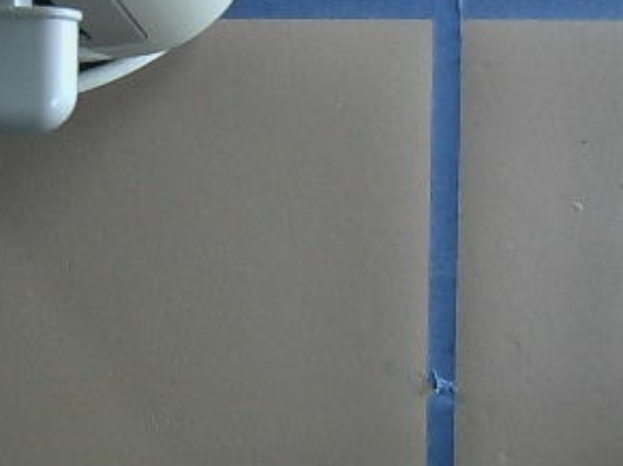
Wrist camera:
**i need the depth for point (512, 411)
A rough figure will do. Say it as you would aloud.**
Thirty-five centimetres.

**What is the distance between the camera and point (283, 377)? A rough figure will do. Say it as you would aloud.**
Thirty-five centimetres.

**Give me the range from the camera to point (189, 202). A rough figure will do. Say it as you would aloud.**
Thirty-five centimetres.

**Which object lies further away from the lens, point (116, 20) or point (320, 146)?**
Point (320, 146).

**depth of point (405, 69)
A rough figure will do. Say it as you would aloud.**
Thirty-five centimetres.

